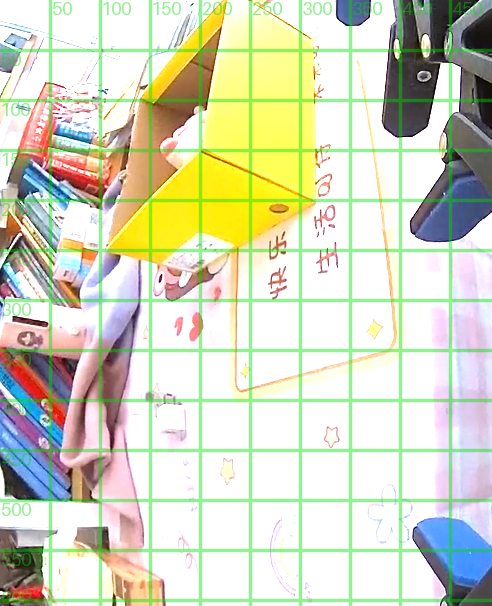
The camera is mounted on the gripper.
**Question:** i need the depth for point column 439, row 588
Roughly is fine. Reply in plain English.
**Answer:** Point column 439, row 588 is at a depth of 225 millimetres.

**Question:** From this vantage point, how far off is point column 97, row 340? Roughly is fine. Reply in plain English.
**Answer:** The range from the camera to point column 97, row 340 is 664 millimetres.

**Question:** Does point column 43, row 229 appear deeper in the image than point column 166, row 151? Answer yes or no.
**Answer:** Yes

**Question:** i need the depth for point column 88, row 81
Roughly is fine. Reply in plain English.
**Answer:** Relative to the camera, point column 88, row 81 sits at a depth of 973 millimetres.

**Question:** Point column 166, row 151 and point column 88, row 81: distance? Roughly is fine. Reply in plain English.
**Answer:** The straight-line distance between point column 166, row 151 and point column 88, row 81 is 637 millimetres.

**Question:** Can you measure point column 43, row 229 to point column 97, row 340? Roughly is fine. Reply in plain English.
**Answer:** distance from point column 43, row 229 to point column 97, row 340 is roughly 317 millimetres

